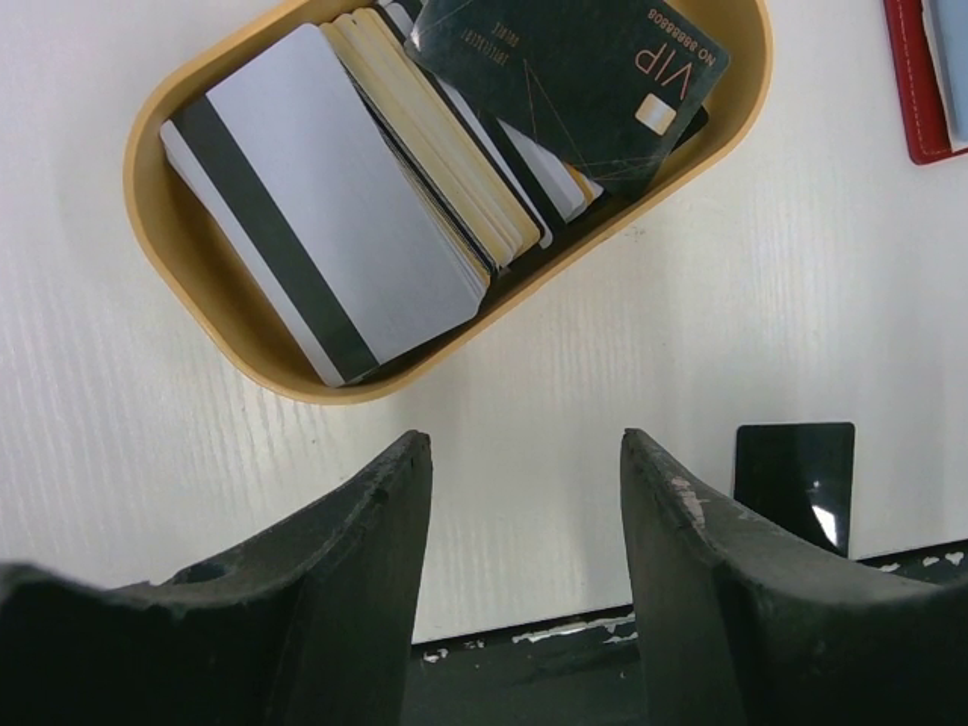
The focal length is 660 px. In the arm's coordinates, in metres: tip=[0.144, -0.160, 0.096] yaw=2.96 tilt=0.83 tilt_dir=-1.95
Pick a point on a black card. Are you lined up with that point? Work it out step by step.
Black card: at (595, 71)
Spot straight below the gripper: (475, 399)
Error right in the picture ≈ 0.033 m
Error up in the picture ≈ 0.103 m
Picture right, in the arm's axes = (cos(yaw), sin(yaw)) = (cos(2.96), sin(2.96)) = (-0.984, 0.181)
Picture up, in the arm's axes = (-sin(yaw), cos(yaw)) = (-0.181, -0.984)
Move = error right × picture right + error up × picture up = 0.033 × (-0.984, 0.181) + 0.103 × (-0.181, -0.984) = (-0.051, -0.095) m
Target = tip + move = (0.144, -0.160) + (-0.051, -0.095) = (0.093, -0.255) m
Length of the move = √((-0.051)² + (-0.095)²) = 0.108 m
Lined up (within 0.02 m)? 0.108 ≥ 0.02, so no
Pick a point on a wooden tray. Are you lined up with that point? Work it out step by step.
Wooden tray: at (189, 253)
Spot straight below the gripper: (475, 399)
Error right in the picture ≈ -0.086 m
Error up in the picture ≈ 0.048 m
Picture right, in the arm's axes = (cos(yaw), sin(yaw)) = (cos(2.96), sin(2.96)) = (-0.984, 0.181)
Picture up, in the arm's axes = (-sin(yaw), cos(yaw)) = (-0.181, -0.984)
Move = error right × picture right + error up × picture up = -0.086 × (-0.984, 0.181) + 0.048 × (-0.181, -0.984) = (0.076, -0.063) m
Target = tip + move = (0.144, -0.160) + (0.076, -0.063) = (0.220, -0.223) m
Length of the move = √(0.076² + (-0.063)²) = 0.099 m
Lined up (within 0.02 m)? 0.099 ≥ 0.02, so no
